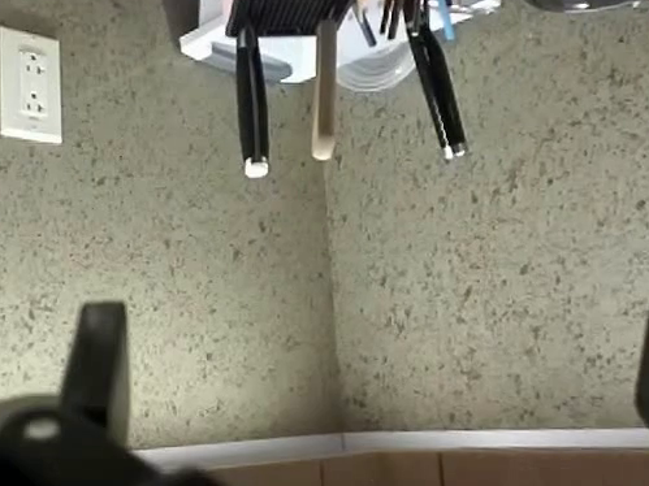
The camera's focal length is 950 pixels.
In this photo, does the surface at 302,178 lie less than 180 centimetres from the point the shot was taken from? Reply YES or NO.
YES

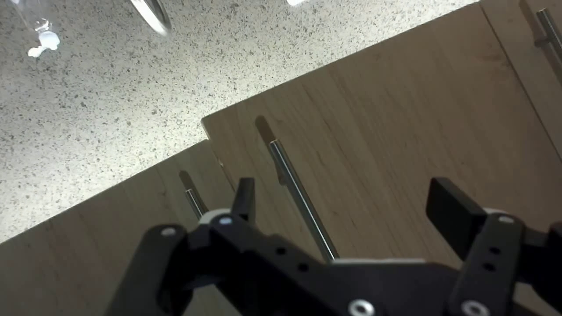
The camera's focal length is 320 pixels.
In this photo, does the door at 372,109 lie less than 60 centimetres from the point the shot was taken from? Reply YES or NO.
YES

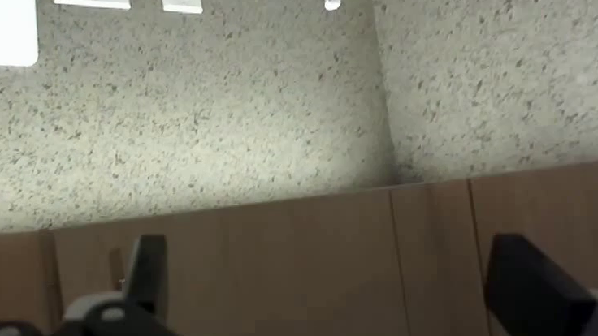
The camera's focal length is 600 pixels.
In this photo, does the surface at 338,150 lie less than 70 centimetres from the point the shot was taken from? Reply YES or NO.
NO

